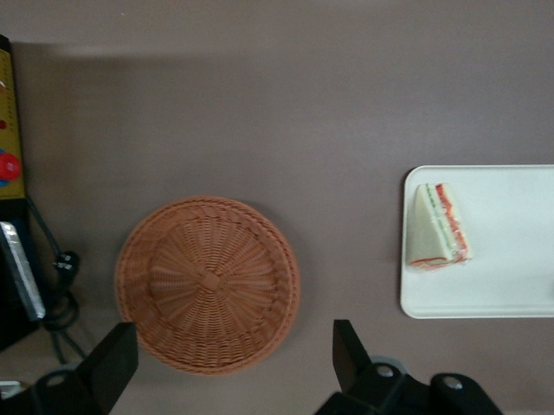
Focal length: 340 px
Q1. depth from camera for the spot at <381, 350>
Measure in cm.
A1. 59.8 cm

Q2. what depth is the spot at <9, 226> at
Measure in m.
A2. 0.475 m

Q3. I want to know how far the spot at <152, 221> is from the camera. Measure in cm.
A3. 51.8 cm

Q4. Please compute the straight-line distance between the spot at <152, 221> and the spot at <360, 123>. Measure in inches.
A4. 14.6 in

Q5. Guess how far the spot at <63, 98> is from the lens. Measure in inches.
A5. 21.8 in

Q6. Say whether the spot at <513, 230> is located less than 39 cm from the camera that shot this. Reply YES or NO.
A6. NO

